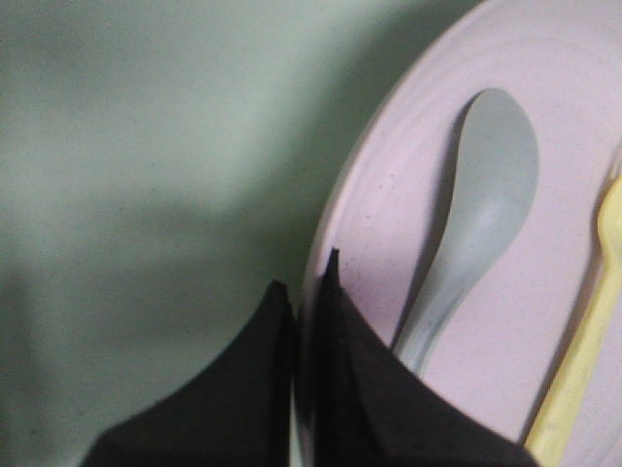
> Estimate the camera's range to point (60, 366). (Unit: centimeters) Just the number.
12.4
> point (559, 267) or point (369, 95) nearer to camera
point (369, 95)
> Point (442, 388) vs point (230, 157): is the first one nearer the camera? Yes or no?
no
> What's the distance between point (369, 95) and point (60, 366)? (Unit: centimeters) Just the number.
12.9
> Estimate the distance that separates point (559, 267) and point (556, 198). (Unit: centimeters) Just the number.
2.9
